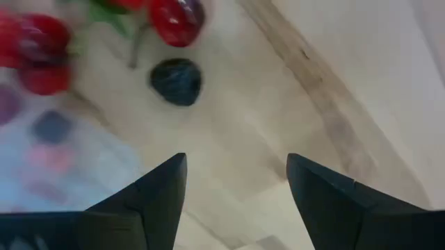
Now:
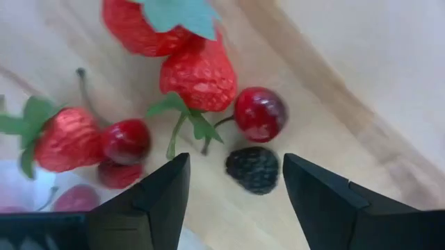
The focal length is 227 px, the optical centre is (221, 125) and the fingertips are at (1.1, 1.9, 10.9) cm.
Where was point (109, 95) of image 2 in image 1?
out of view
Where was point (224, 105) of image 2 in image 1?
[139, 2]
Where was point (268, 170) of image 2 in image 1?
[190, 81]
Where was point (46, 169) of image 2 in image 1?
out of view
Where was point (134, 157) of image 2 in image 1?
[53, 57]
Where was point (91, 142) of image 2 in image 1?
[5, 37]
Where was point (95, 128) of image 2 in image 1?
[8, 21]
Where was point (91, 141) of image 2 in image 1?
[5, 36]
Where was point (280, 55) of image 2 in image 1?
out of view
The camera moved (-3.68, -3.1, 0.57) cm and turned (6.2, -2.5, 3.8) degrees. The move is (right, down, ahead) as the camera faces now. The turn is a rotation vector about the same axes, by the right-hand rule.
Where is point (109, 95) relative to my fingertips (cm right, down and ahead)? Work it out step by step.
Match in image 1: out of view, so can't triangulate
Depth by eye ~ 11.7 cm
Right of the camera = (x - centre x) * depth / focal length = (109 - 221) * 11.7 / 227 = -5.8 cm
Down from the camera = (y - centre y) * depth / focal length = (95 - 125) * 11.7 / 227 = -1.5 cm
From the fingertips = (right, down, depth) - fingertips = (-5.8, -1.5, 11.7) - (1.1, 1.9, 10.9) = (-6.9, -3.4, 0.8) cm
Would the fingertips close on that exact spot? no
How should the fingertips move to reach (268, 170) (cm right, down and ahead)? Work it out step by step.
Match in image 1: (190, 81)
Lens distortion: small
Corrected for the turn = (190, 81) rotated by (-6.2, 2.5, -3.8) degrees = (198, 108)
Shift in x = 198 - 268 = -70 px
Pixels from centre = 198 - 221 = -23 px
Depth = (focal length * move right - pixels from centre * move ahead) / shift = (227 * (-3.68) - (-23) * 0.57) / (-70) = (-835.36 - (-13.11)) / (-70) = -822.25 / (-70) = 11.7 cm
Right of the camera = (x - centre x) * depth / focal length = (268 - 221) * 11.7 / 227 = 2.4 cm
Down from the camera = (y - centre y) * depth / focal length = (170 - 125) * 11.7 / 227 = 2.3 cm
From the fingertips = (right, down, depth) - fingertips = (2.4, 2.3, 11.7) - (1.1, 1.9, 10.9) = (1.3, 0.4, 0.8) cm
Would the fingertips close on that exact spot? maybe
